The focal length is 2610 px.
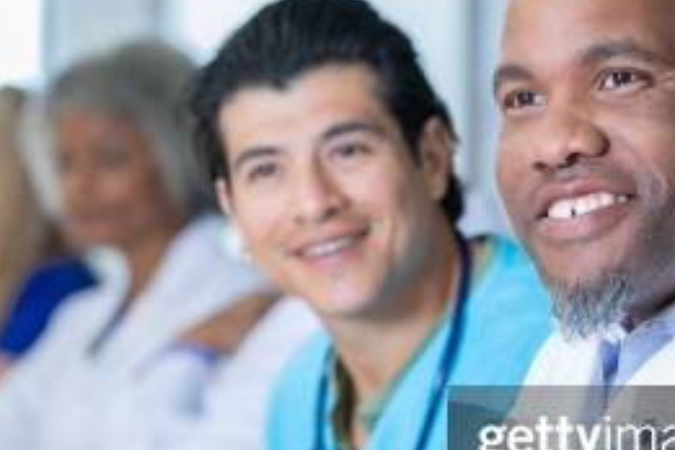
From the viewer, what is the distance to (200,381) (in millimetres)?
3568

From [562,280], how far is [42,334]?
2759mm

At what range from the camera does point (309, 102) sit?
264 centimetres

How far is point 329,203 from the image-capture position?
263 cm

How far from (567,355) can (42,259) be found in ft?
9.35

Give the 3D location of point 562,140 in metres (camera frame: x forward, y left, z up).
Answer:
(1.95, -0.17, 0.06)

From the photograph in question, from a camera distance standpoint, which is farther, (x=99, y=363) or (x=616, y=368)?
(x=99, y=363)

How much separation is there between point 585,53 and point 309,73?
2.41 feet

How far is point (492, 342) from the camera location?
251 centimetres

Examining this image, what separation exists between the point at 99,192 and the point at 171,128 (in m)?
0.15

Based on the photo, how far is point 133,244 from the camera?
4094 mm

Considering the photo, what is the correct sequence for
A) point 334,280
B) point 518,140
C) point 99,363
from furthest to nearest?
point 99,363, point 334,280, point 518,140

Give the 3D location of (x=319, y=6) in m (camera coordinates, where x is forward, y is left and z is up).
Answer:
(2.65, 0.02, 0.22)

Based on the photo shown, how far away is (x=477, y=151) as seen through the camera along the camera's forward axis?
8.33 meters

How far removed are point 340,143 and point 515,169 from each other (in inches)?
26.5

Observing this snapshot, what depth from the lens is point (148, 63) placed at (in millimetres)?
4172

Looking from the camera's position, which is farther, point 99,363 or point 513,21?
point 99,363

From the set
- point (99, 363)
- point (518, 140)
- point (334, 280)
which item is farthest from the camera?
point (99, 363)

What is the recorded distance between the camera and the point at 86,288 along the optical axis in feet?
15.4

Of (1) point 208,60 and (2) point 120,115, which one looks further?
(2) point 120,115

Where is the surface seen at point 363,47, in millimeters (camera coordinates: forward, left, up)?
(2636, -26, 178)

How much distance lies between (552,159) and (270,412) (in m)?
0.94

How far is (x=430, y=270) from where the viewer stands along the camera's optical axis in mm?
2653
